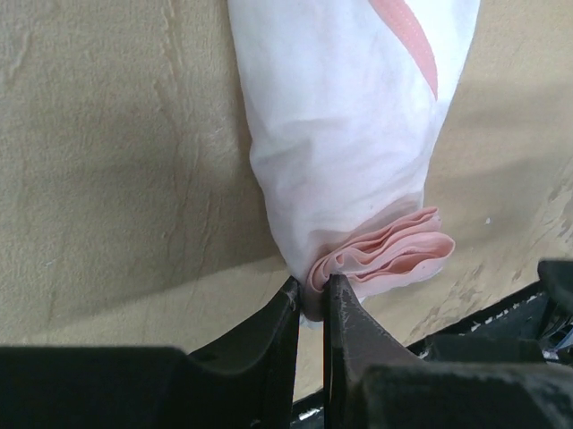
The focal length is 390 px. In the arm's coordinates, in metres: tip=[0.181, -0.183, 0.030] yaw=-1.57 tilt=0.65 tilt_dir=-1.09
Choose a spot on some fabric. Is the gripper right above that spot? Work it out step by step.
Fabric: at (350, 63)
Spot straight below the gripper: (321, 283)
Offset right in the image ≈ 0.017 m
Offset up in the image ≈ 0.078 m
Image right, in the arm's axes = (cos(yaw), sin(yaw)) = (cos(-1.57), sin(-1.57)) = (0.001, -1.000)
Image up, in the arm's axes = (-sin(yaw), cos(yaw)) = (1.000, 0.001)
Move = offset right * image right + offset up * image up = 0.017 * (0.001, -1.000) + 0.078 * (1.000, 0.001) = (0.078, -0.017) m
Goal = tip + move = (0.181, -0.183) + (0.078, -0.017) = (0.259, -0.200) m
Length of the move = sqrt(0.078^2 + (-0.017)^2) = 0.080 m
Lined up (within 0.02 m)? 0.080 >= 0.02, so no
